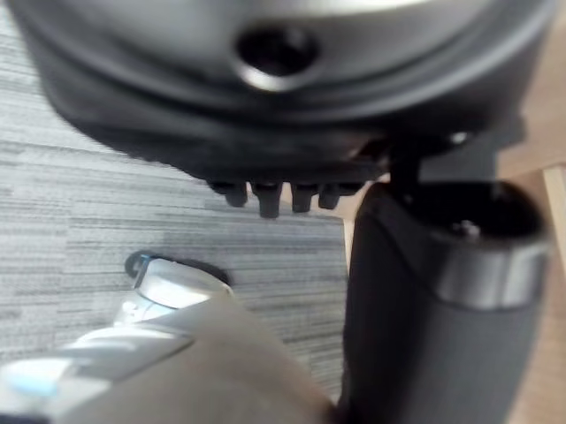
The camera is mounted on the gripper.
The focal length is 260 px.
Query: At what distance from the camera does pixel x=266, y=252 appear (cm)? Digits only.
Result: 60.8
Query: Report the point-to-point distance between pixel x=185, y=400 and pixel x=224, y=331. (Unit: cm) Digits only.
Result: 2.8
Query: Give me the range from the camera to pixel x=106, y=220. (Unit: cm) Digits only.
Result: 49.8
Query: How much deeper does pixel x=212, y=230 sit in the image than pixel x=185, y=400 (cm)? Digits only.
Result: 49.1
